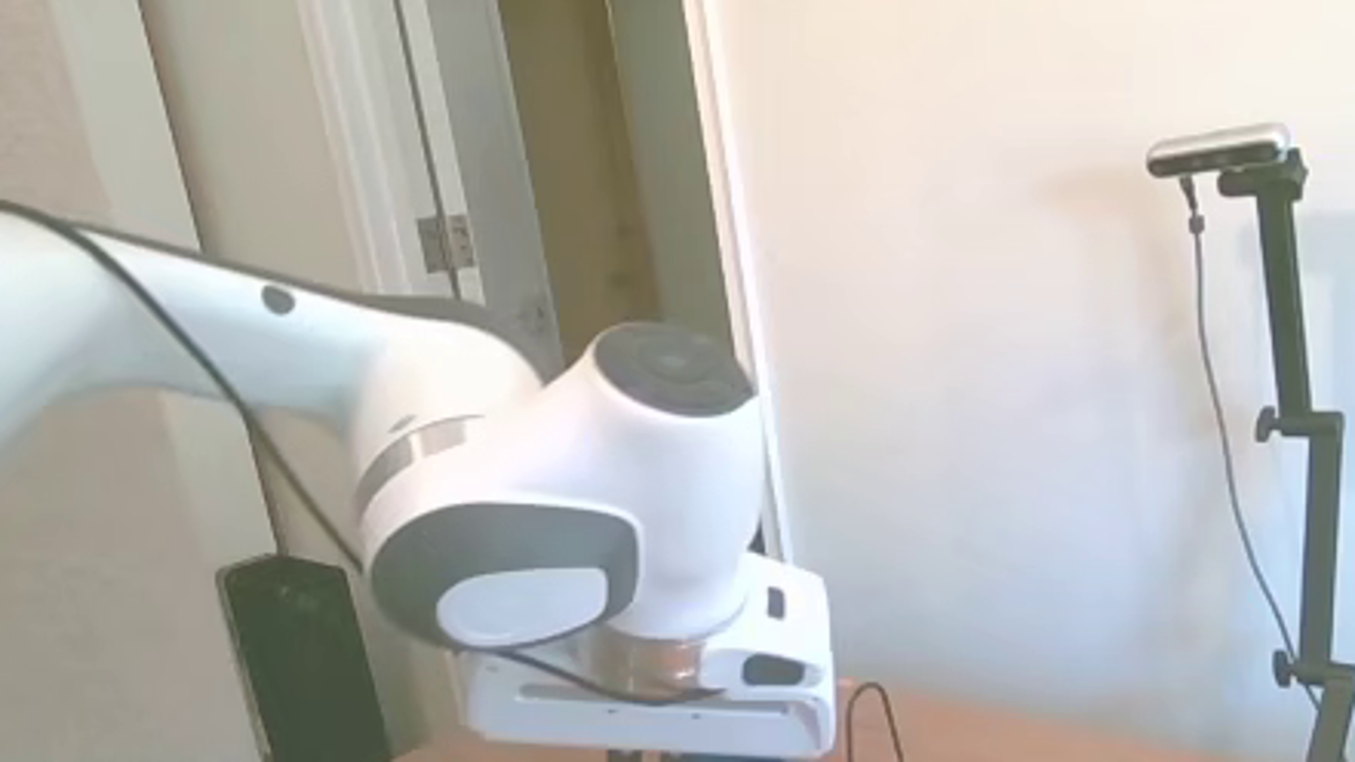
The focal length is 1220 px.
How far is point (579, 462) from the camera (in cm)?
50.0
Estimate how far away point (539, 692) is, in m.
0.64
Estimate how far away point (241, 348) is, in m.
0.52
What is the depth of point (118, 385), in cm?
49.5
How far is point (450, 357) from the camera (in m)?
0.55
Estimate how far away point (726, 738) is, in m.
0.67
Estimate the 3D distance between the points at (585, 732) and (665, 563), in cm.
16.3
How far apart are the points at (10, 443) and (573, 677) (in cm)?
28.2
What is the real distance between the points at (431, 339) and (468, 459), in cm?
9.2
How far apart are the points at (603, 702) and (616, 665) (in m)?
0.06
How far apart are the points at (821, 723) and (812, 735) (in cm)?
1.5
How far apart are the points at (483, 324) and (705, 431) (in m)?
0.15
